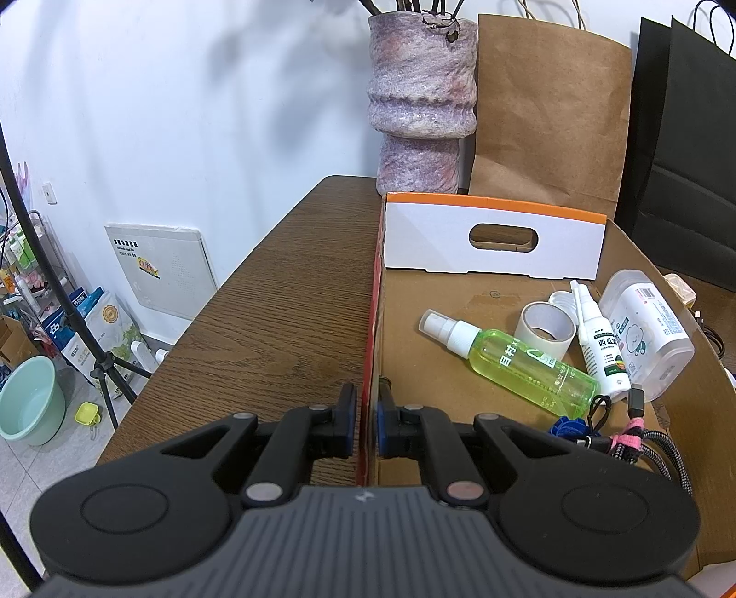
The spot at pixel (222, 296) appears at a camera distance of 300 mm.
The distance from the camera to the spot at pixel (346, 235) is 374 mm.
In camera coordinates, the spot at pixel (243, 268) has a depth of 332 mm.
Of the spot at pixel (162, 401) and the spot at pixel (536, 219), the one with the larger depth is the spot at pixel (536, 219).
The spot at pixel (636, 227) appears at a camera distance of 328 mm.
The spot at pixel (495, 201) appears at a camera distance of 277 mm.
